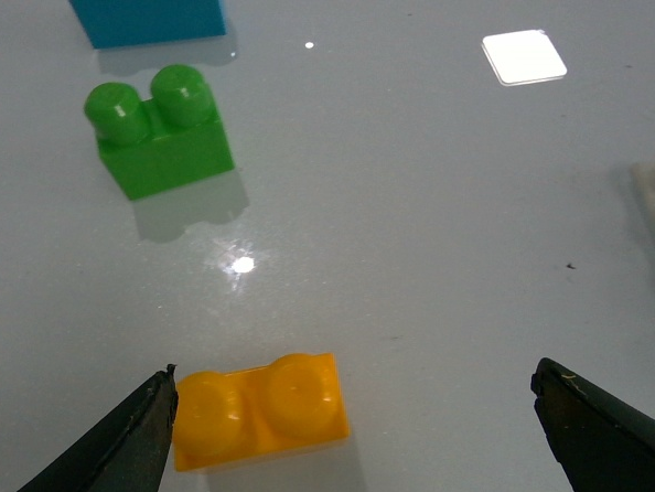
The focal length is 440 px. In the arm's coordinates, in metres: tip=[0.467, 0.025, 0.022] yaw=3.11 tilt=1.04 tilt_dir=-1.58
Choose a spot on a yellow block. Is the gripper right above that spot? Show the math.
Yellow block: at (260, 412)
Spot straight below the gripper: (331, 409)
Offset right in the picture ~ -0.023 m
Offset up in the picture ~ -0.001 m
Picture right, in the arm's axes = (cos(yaw), sin(yaw)) = (cos(3.11), sin(3.11)) = (-1.000, 0.032)
Picture up, in the arm's axes = (-sin(yaw), cos(yaw)) = (-0.032, -1.000)
Move = offset right * picture right + offset up * picture up = -0.023 * (-1.000, 0.032) + (-0.001) * (-0.032, -1.000) = (0.023, 0.000) m
Target = tip + move = (0.467, 0.025) + (0.023, 0.000) = (0.490, 0.025) m
Length of the move = sqrt(0.023**2 + 0.000**2) = 0.023 m
Lined up (within 0.02 m)? 0.023 >= 0.02, so no
